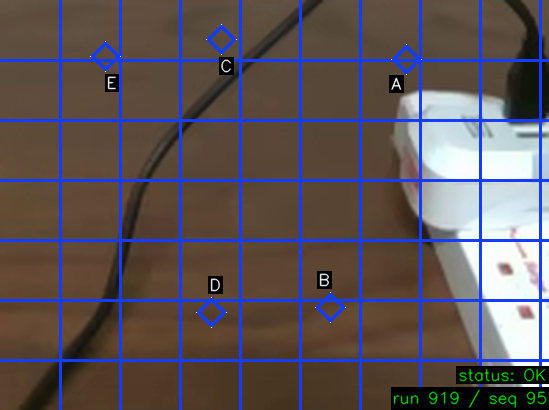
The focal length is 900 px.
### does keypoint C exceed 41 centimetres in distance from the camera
Yes

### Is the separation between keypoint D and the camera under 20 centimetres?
No

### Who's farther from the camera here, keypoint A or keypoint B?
Keypoint A

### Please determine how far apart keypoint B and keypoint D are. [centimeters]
4.6 centimetres

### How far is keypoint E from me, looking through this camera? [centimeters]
49.3 centimetres

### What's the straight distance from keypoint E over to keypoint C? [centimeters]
7.0 centimetres

